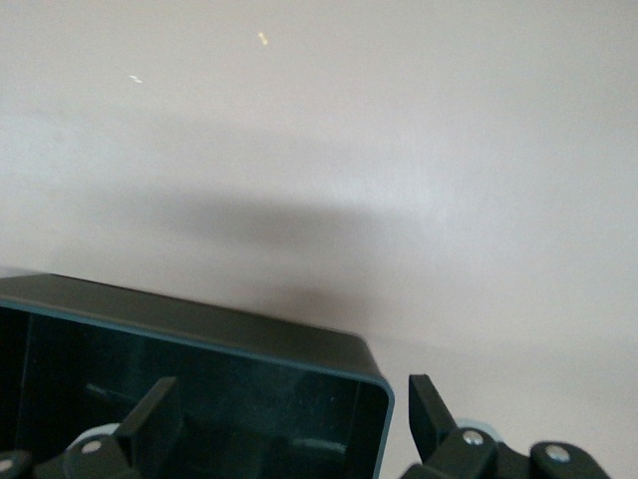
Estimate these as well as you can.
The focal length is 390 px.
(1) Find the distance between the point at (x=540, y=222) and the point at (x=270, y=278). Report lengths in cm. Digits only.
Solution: 23
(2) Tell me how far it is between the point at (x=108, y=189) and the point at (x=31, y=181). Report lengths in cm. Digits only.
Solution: 7
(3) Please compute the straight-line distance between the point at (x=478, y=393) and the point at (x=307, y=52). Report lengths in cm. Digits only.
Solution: 32
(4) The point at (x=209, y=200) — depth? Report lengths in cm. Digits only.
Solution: 33
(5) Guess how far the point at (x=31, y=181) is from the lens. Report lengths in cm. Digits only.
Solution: 34
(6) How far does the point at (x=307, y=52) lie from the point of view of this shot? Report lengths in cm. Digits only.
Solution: 31
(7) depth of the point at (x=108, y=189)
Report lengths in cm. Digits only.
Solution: 33
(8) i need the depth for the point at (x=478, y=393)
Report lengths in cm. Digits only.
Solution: 32
